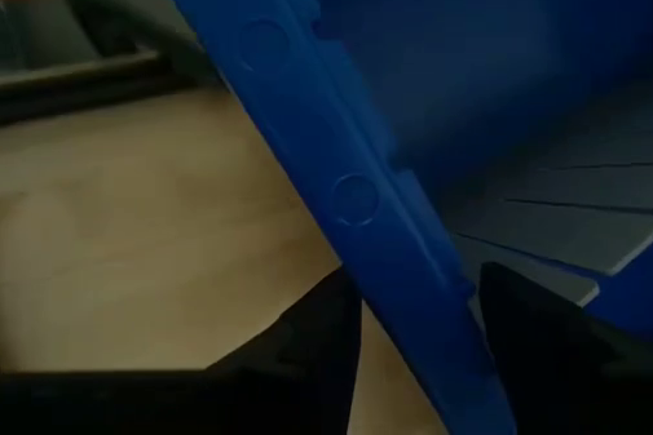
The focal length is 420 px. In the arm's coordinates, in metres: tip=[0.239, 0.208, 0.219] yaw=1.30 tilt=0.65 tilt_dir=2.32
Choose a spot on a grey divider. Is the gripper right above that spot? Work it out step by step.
Grey divider: at (573, 287)
Where the gripper would land: (424, 279)
Gap right in the image ≈ 0.037 m
Gap up in the image ≈ -0.002 m
Image right, in the arm's axes = (cos(yaw), sin(yaw)) = (cos(1.30), sin(1.30)) = (0.267, 0.964)
Image up, in the arm's axes = (-sin(yaw), cos(yaw)) = (-0.964, 0.267)
Move = gap right × image right + gap up × image up = 0.037 × (0.267, 0.964) + (-0.002) × (-0.964, 0.267) = (0.012, 0.035) m
Goal = tip + move = (0.239, 0.208) + (0.012, 0.035) = (0.251, 0.243) m
Distance to move = √(0.012² + 0.035²) = 0.037 m
Lined up (within 0.02 m)? 0.037 ≥ 0.02, so no
